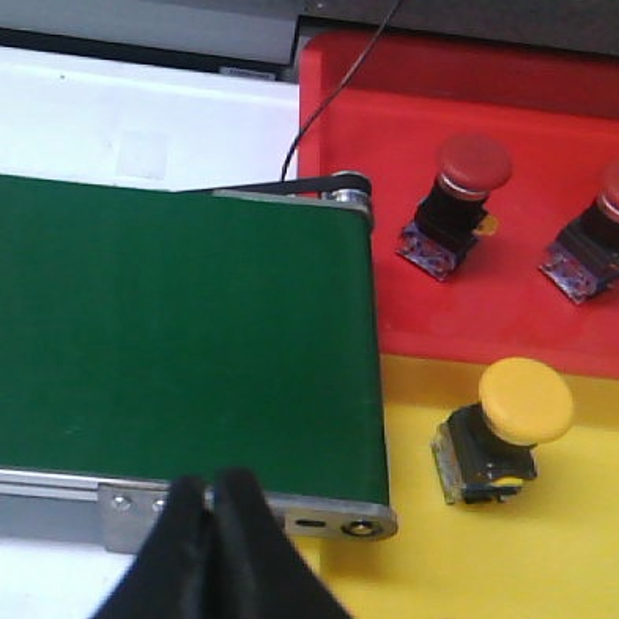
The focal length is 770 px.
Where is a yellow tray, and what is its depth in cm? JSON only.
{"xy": [608, 594], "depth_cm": 34.3}
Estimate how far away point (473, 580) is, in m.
0.344
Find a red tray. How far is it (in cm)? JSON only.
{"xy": [530, 300], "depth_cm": 43.6}
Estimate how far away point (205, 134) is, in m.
0.502
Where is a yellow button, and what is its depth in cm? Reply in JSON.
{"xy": [506, 429], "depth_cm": 30.6}
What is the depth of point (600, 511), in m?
0.366
